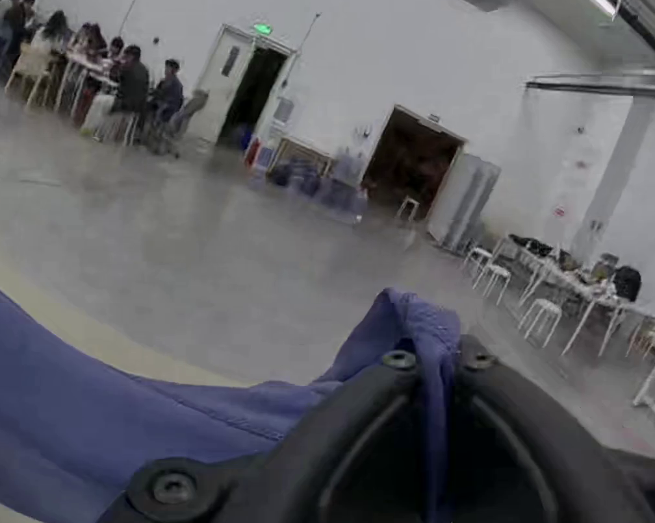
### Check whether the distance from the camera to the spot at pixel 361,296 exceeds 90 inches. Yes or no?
yes

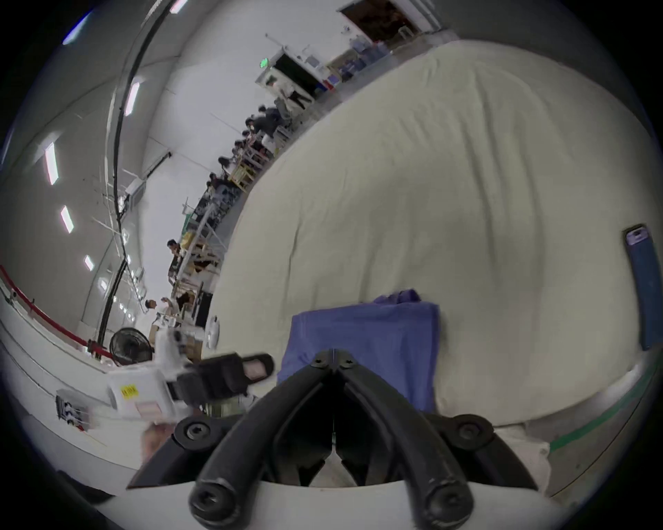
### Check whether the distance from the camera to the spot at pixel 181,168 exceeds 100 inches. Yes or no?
yes

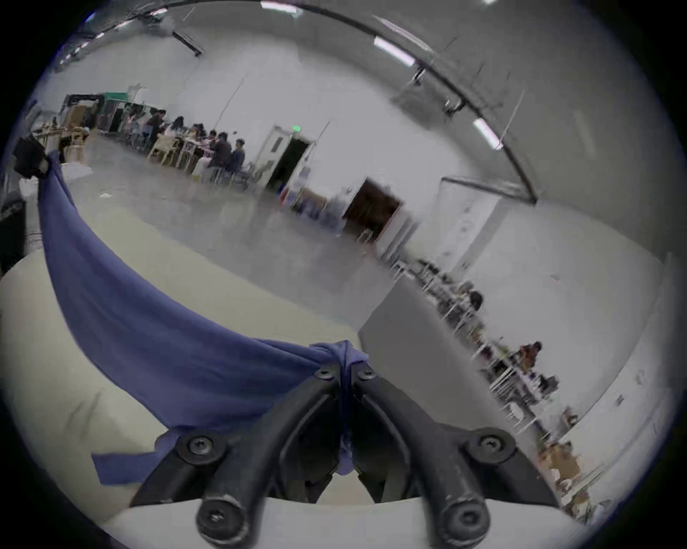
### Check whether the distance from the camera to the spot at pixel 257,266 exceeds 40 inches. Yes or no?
yes

